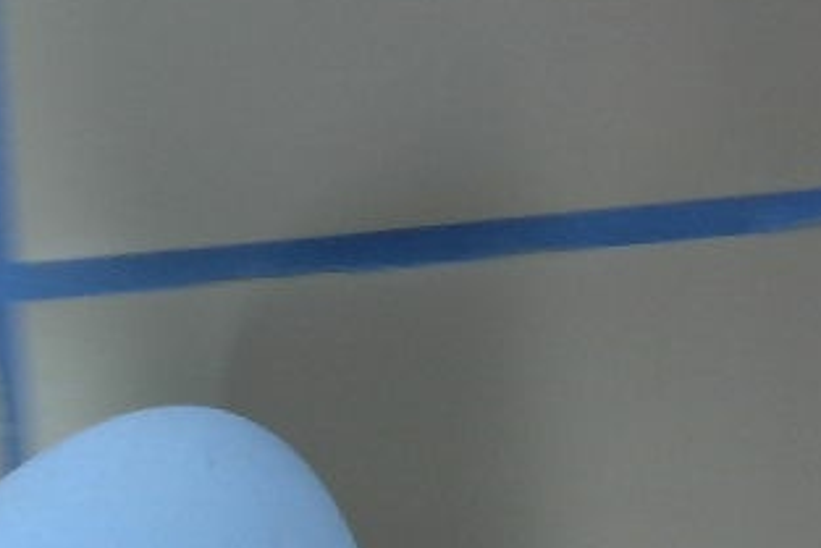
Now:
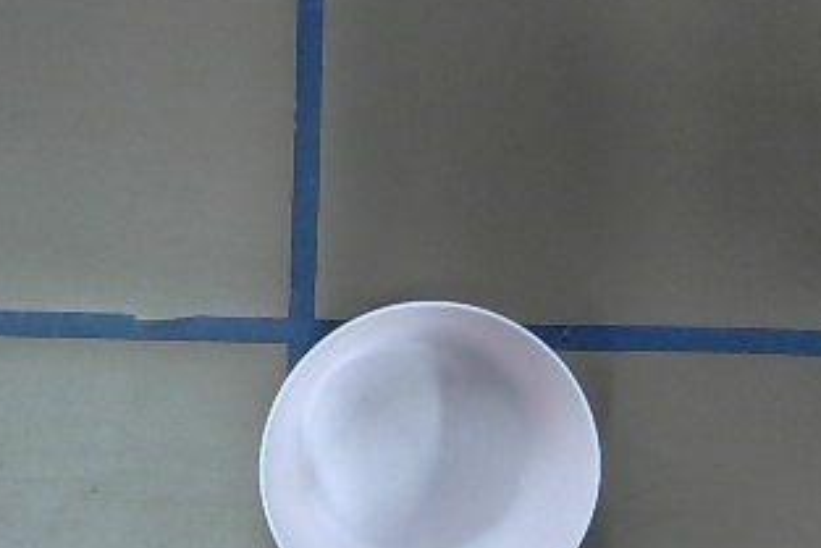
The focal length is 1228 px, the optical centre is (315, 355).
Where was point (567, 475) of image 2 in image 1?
out of view
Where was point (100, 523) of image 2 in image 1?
out of view
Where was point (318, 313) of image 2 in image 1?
out of view
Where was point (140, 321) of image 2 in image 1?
out of view
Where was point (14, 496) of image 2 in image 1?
out of view
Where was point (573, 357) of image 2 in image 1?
out of view
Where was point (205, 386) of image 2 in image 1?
out of view
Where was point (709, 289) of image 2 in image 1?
out of view
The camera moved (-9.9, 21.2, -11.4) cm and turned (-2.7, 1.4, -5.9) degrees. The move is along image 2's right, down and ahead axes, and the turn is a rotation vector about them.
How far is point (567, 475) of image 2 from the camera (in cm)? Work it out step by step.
Same point in image 1: out of view, so can't triangulate
Depth ≈ 44.0 cm
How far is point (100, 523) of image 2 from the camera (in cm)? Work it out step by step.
Same point in image 1: out of view, so can't triangulate
Depth ≈ 47.7 cm
